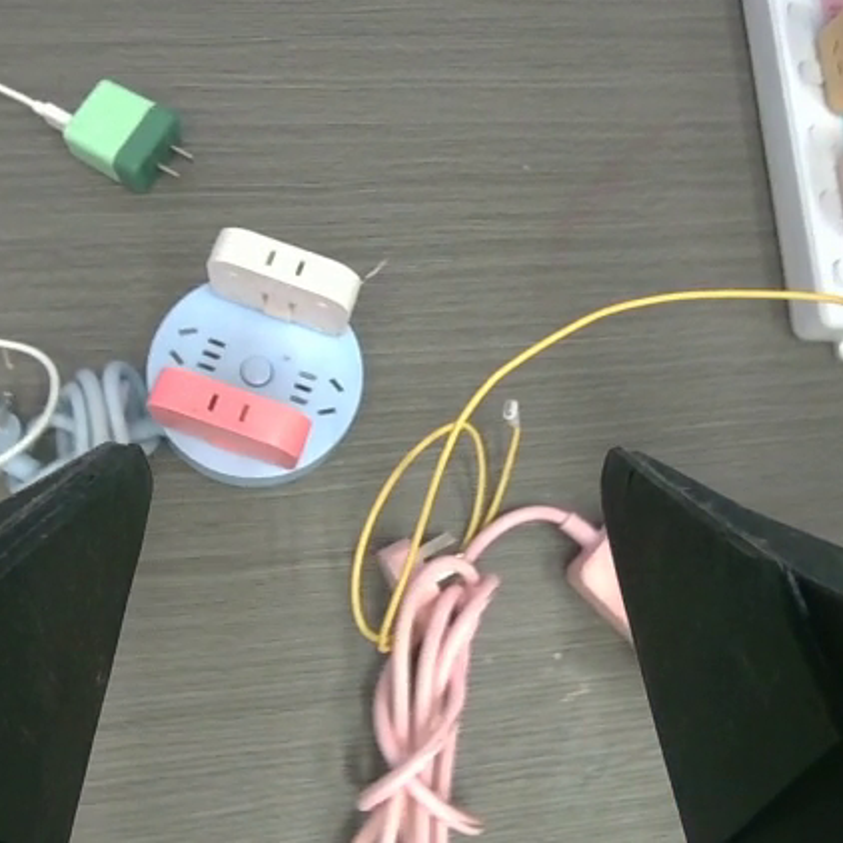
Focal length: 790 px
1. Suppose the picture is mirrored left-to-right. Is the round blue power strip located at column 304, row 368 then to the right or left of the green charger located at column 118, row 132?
Left.
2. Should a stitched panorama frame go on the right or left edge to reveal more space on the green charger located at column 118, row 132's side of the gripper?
Left.
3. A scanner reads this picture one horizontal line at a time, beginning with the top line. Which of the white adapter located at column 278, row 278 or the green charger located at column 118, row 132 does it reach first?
The green charger.
